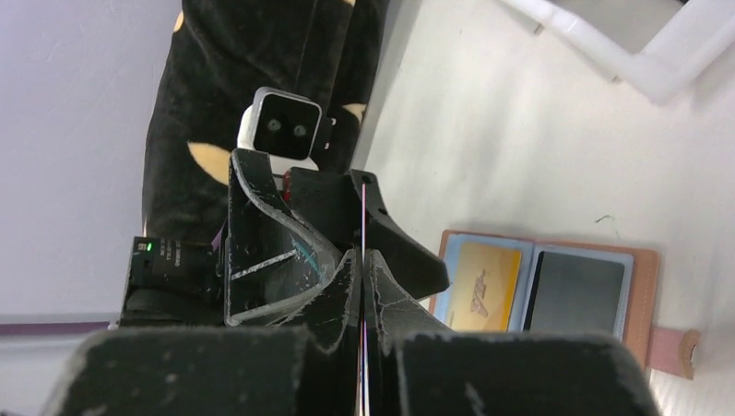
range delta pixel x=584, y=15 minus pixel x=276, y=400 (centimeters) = 26
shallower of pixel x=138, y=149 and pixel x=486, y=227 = pixel x=486, y=227
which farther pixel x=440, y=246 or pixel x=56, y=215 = pixel x=56, y=215
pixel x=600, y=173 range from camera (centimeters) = 25
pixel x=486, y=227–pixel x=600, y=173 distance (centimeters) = 9
